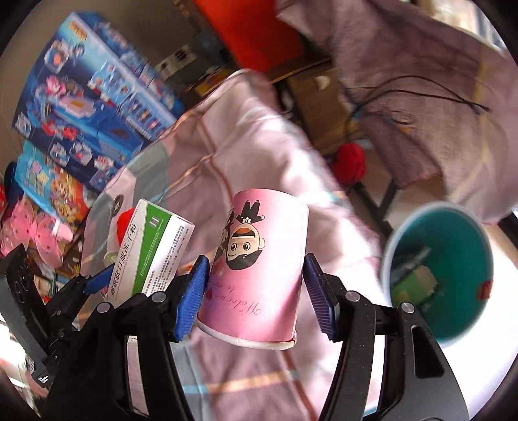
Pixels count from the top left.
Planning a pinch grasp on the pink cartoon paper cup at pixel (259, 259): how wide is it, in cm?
4.9 cm

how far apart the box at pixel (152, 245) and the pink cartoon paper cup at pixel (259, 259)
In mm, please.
110 mm

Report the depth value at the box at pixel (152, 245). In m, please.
0.155 m

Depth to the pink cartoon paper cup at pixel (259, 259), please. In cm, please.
9.6 cm

